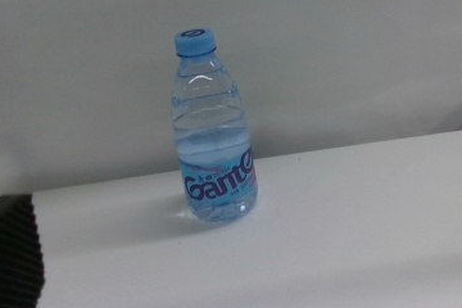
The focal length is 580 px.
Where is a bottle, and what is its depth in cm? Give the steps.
Position in the image: (213, 145)
Opposite edges: (192, 29), (228, 221)
Size in pixels = sqrt((228 - 192)**2 + (221 - 29)**2) = 195 px
Physical size ~ 16.9 cm
Distance from the camera = focal length * physical size / size in pixels = 580 * 16.9 / 195 = 50.3 cm
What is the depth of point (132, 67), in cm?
59.5
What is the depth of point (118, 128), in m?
0.617
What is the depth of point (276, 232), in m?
0.481
